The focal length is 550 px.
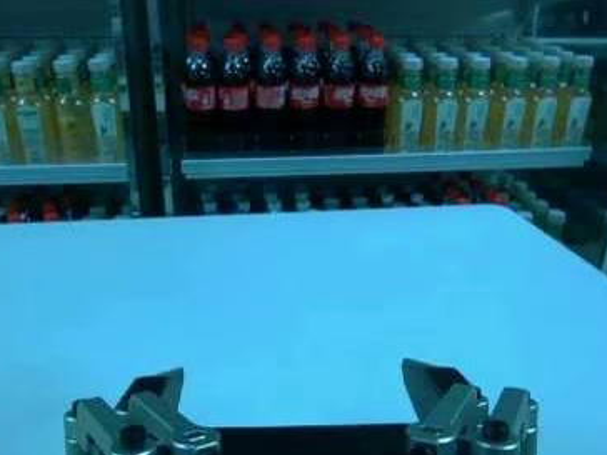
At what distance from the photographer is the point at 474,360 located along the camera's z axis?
0.355 meters

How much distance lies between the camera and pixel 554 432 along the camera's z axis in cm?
29.9

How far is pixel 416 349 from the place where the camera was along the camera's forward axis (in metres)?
0.370

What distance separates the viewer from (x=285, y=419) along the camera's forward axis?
12.52 inches
